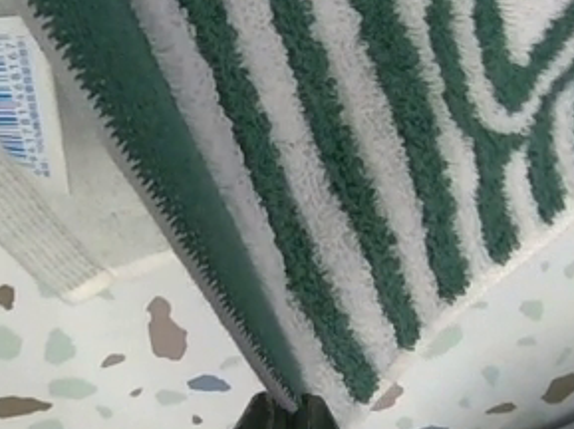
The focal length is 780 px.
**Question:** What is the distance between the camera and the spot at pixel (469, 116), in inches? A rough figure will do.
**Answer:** roughly 8 in

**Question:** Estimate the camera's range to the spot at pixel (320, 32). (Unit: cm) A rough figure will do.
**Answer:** roughly 17 cm

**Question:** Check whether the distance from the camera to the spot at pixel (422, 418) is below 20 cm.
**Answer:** nope

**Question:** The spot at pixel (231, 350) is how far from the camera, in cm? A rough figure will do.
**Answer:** roughly 26 cm

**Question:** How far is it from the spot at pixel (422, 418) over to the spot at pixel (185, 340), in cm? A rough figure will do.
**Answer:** roughly 12 cm

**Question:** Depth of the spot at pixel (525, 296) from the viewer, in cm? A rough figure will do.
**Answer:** roughly 28 cm

